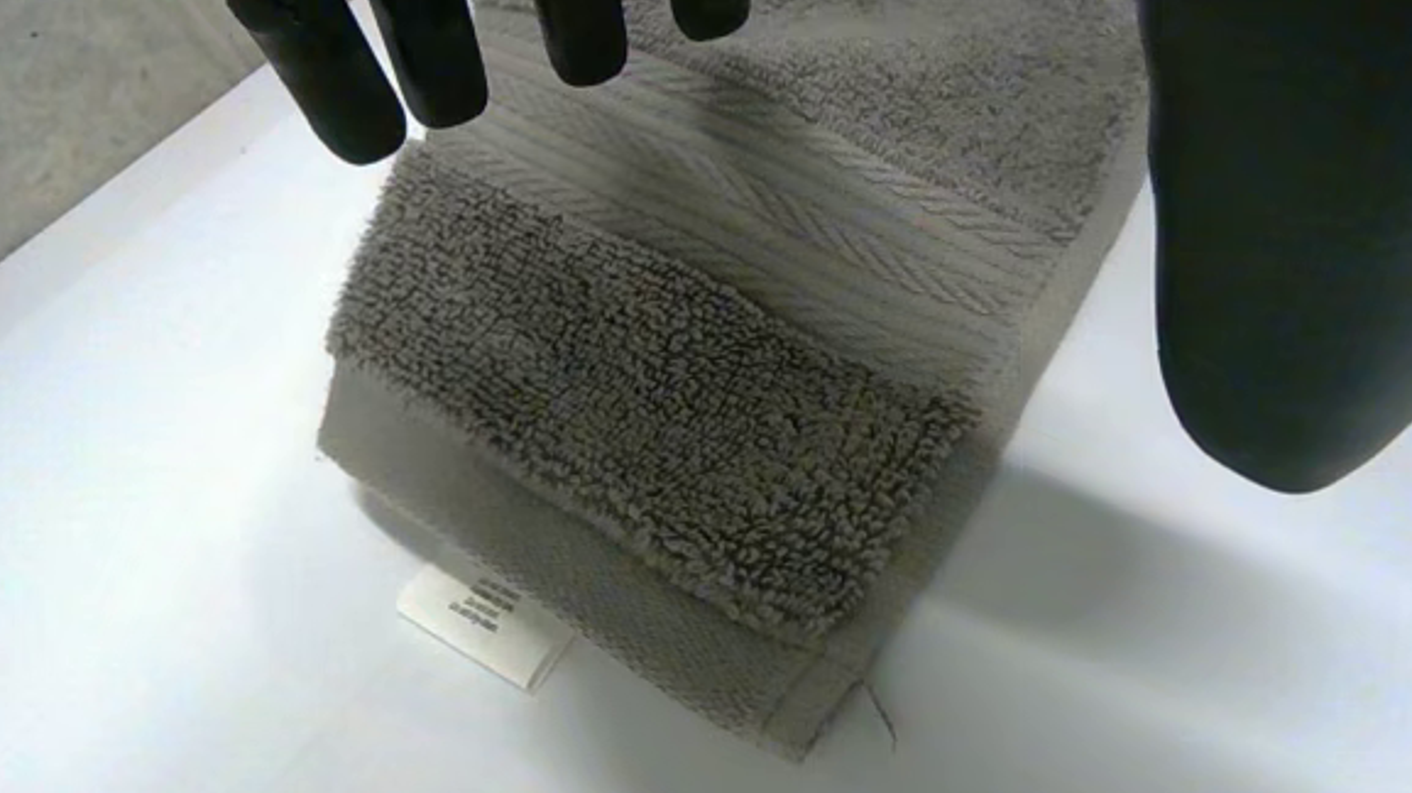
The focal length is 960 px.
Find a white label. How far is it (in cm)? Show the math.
Location: (488, 622)
Endpoints: (462, 655), (503, 588)
Size in pixels = √((503 − 462)² + (655 − 588)²) = 79 px
True size ≈ 1.4 cm
Distance = focal length × true size ÷ size in pixels = 960 × 1.4 ÷ 79 = 17.0 cm
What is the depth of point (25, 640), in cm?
24.8
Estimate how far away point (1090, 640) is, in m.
0.152
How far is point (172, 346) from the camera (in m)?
0.343
